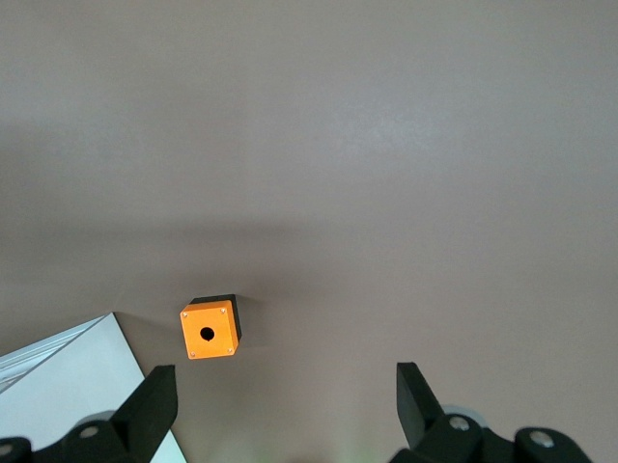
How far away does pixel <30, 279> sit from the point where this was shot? around 61.9cm
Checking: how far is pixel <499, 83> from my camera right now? around 55.0cm
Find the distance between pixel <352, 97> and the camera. around 55.9cm
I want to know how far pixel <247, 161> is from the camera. around 57.9cm
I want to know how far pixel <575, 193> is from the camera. around 57.6cm
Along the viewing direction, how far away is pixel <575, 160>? around 56.7cm
